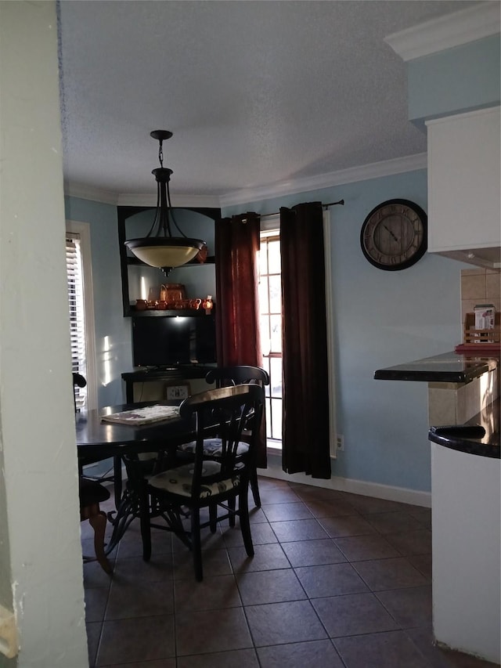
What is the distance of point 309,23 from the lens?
1.86m

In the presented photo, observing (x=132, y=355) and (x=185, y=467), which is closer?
(x=185, y=467)

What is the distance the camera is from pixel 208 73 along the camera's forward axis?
2.22m

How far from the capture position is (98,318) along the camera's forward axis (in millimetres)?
4270

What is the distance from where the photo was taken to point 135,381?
4.39 meters

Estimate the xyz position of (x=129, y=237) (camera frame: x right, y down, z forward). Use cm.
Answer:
(-107, -85, 457)

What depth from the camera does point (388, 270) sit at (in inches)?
148

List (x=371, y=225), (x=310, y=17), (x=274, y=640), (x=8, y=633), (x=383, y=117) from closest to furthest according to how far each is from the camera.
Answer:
(x=8, y=633) → (x=310, y=17) → (x=274, y=640) → (x=383, y=117) → (x=371, y=225)

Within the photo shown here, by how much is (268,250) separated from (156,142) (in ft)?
5.46

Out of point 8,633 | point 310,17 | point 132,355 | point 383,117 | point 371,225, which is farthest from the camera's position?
point 132,355

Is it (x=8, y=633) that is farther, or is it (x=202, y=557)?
(x=202, y=557)

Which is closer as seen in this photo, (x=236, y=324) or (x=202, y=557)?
(x=202, y=557)

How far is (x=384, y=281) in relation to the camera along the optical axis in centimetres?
381

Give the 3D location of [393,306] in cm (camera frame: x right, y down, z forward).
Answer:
(104, -20, 378)

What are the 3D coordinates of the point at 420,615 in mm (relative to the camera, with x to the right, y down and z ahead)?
(769, 1273, 2336)

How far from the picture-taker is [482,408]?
2631mm

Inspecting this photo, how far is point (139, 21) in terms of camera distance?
1816 mm

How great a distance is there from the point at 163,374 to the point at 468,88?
3155 mm

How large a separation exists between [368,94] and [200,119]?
872mm

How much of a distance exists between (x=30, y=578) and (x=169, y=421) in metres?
2.18

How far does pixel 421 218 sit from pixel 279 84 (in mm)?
1646

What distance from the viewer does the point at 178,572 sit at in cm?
281

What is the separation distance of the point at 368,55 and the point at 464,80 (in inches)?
16.1
